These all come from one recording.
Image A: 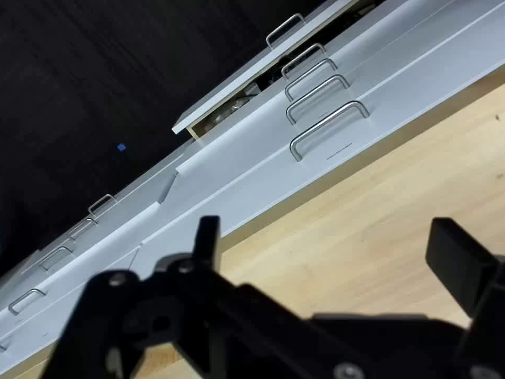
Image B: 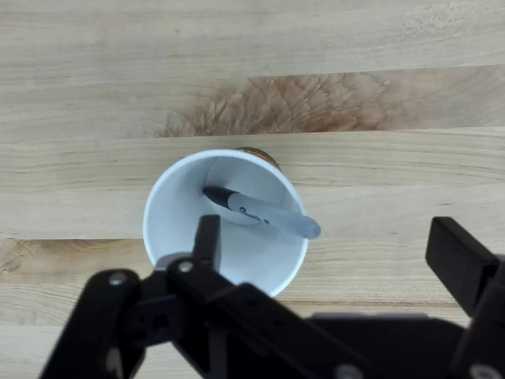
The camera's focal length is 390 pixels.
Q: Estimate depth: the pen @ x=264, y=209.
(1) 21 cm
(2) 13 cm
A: (1) 21 cm
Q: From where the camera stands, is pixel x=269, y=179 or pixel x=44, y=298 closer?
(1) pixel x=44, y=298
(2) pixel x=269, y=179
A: (2) pixel x=269, y=179
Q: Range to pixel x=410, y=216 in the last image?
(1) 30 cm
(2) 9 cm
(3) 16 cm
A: (1) 30 cm
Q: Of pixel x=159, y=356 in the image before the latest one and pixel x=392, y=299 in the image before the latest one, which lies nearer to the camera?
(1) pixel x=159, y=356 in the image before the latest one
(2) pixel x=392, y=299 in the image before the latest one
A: (2) pixel x=392, y=299 in the image before the latest one
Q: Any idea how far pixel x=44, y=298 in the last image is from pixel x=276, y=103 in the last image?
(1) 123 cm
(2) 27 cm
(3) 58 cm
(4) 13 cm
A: (2) 27 cm
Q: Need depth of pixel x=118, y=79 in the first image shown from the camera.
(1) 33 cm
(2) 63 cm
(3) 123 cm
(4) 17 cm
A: (3) 123 cm
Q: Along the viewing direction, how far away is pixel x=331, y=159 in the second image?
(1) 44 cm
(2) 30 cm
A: (2) 30 cm
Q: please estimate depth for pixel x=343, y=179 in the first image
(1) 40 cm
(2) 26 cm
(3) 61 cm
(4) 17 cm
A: (1) 40 cm
